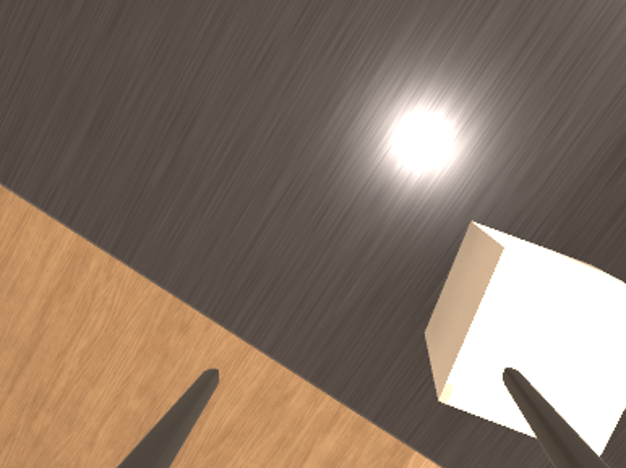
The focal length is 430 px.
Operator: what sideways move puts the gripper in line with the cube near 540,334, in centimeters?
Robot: right: 4.5
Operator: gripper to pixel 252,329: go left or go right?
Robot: left
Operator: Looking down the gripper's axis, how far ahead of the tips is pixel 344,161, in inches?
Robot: 2.2
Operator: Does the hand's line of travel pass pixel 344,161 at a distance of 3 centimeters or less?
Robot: nope
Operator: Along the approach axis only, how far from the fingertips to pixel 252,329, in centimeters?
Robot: 5.9
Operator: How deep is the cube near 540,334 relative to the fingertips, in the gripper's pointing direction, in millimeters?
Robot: 9
